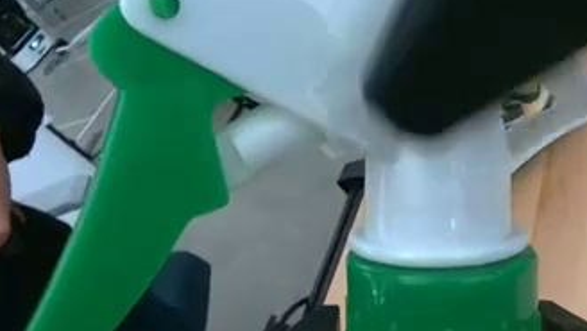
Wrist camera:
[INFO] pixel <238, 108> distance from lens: 8.5 cm
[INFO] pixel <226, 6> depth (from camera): 7.7 cm
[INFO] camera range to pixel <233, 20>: 7.7 cm
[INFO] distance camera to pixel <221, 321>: 204.9 cm
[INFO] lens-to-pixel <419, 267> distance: 7.7 cm
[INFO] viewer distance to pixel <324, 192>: 217.1 cm
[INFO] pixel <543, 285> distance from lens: 41.5 cm
